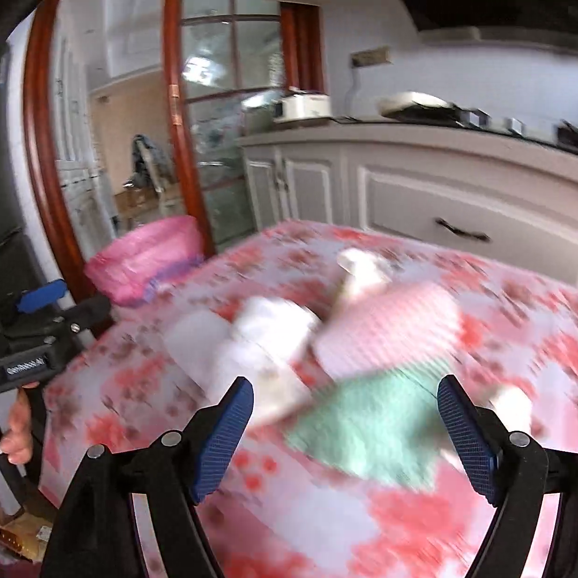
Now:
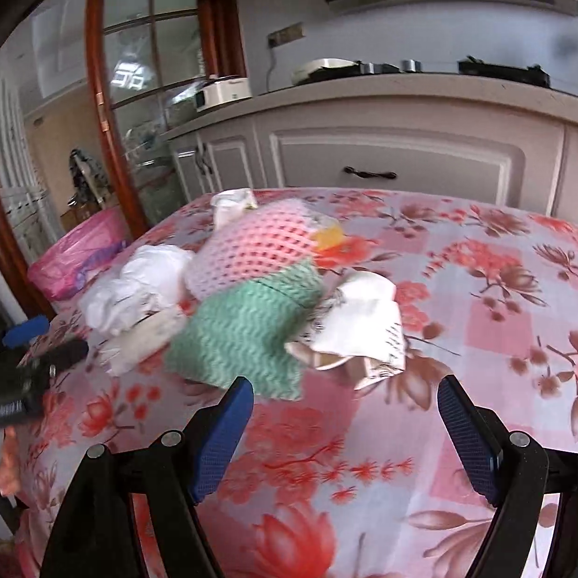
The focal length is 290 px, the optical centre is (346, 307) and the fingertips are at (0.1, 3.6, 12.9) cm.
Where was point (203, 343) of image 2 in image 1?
[342, 429]
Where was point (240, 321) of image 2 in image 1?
[382, 411]
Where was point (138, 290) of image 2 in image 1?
[259, 355]
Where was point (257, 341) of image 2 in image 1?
[398, 433]
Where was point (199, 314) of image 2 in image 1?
[338, 397]
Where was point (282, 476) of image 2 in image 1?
[414, 556]
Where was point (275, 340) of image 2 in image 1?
[415, 434]
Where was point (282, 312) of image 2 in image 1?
[422, 406]
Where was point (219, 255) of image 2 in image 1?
[364, 336]
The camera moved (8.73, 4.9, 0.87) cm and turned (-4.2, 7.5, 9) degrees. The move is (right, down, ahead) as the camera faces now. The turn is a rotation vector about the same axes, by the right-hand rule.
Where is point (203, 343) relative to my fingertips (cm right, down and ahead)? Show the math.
In image 1: (342, 429)
Lens distortion: too large to triangulate
Depth by eye ≈ 18.8 cm
Right of the camera ≈ -10.2 cm
Down from the camera ≈ 2.6 cm
From the fingertips = (right, down, depth) − fingertips = (-10.2, 2.6, 18.8) − (0.1, 3.6, 12.9) = (-10.3, -1.0, 5.9) cm
Would closing now pinch that exact spot? no
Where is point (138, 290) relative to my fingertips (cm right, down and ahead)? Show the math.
In image 1: (259, 355)
Lens distortion: too large to triangulate
Depth by eye ≈ 20.3 cm
Right of the camera ≈ -18.0 cm
Down from the camera ≈ -1.5 cm
From the fingertips = (right, down, depth) − fingertips = (-18.0, -1.5, 20.3) − (0.1, 3.6, 12.9) = (-18.1, -5.1, 7.4) cm
Would closing now pinch that exact spot? no
